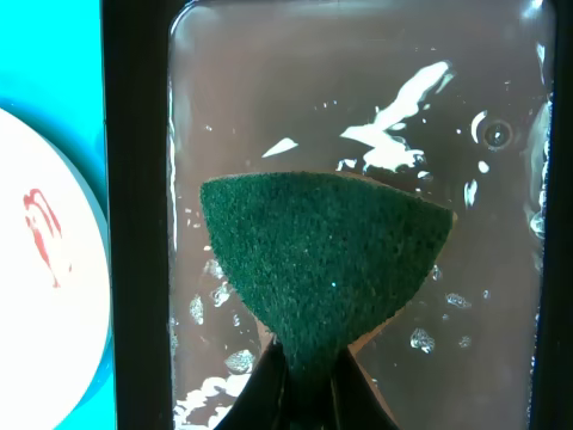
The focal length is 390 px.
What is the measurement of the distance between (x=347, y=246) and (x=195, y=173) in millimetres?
129

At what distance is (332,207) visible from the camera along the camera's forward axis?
8.1 cm

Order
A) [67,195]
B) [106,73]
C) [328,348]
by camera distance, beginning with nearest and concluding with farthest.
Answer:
[328,348], [106,73], [67,195]

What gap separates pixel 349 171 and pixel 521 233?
0.08m

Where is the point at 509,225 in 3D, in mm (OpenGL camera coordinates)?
(97, -4, -164)

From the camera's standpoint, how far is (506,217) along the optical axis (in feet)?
0.54

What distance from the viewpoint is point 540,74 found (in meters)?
0.15

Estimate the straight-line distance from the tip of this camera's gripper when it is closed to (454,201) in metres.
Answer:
0.11

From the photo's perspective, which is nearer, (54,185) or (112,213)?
(112,213)

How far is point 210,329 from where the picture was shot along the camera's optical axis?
7.78 inches

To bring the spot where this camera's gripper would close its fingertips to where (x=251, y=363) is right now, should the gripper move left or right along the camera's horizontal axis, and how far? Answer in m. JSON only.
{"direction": "left", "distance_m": 0.022}

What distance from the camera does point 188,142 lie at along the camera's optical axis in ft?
0.63

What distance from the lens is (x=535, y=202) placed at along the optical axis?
0.16 meters

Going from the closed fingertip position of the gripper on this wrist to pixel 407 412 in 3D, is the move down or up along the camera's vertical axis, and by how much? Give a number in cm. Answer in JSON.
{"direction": "down", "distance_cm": 5.9}

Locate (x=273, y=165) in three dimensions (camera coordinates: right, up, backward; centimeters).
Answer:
(-0.6, 2.3, -18.3)

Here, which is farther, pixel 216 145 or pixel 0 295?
pixel 0 295

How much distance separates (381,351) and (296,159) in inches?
3.89

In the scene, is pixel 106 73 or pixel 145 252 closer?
pixel 106 73

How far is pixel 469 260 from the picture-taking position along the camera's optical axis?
0.17 m

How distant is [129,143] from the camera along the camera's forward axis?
0.17 metres

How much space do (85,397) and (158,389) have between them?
0.06 meters

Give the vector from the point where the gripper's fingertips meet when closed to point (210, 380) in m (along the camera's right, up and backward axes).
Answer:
(-0.043, -0.050, -0.105)

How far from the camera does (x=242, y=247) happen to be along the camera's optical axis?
0.278 feet

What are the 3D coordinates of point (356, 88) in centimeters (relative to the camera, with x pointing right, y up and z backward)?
(3.2, 5.7, -17.3)

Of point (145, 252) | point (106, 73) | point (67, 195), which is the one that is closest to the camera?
point (106, 73)

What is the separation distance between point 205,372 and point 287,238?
5.78 inches

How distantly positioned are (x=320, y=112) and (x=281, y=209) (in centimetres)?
10.6
